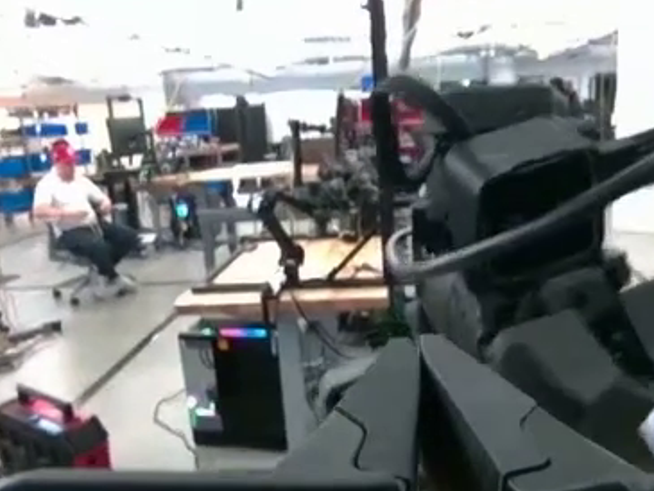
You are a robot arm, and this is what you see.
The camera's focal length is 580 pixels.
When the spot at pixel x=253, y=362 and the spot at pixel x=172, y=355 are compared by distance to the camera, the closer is the spot at pixel x=253, y=362.
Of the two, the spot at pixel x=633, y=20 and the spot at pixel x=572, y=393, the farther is the spot at pixel x=633, y=20.
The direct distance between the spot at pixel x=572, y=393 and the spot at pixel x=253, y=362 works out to 2.29m.
